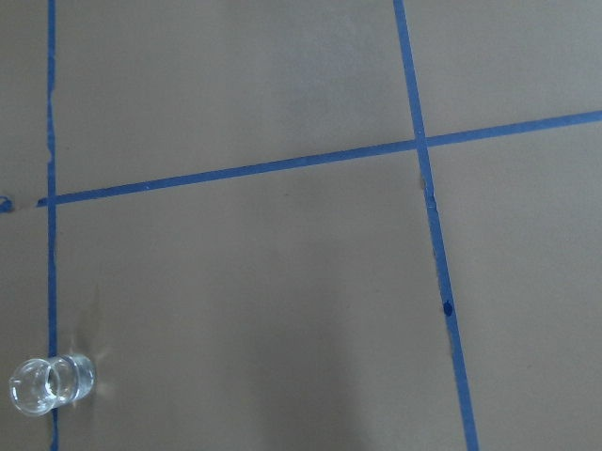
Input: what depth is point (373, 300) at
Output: I'd say 16.3 inches.
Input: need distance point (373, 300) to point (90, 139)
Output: Best guess: 14.0 inches.
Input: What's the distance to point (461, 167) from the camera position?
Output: Maybe 16.6 inches.
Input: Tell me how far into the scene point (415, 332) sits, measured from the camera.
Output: Roughly 16.0 inches.
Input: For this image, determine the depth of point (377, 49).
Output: It's roughly 17.9 inches from the lens.
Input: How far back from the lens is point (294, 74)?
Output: That's 18.2 inches.
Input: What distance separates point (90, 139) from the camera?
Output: It's about 19.1 inches away.
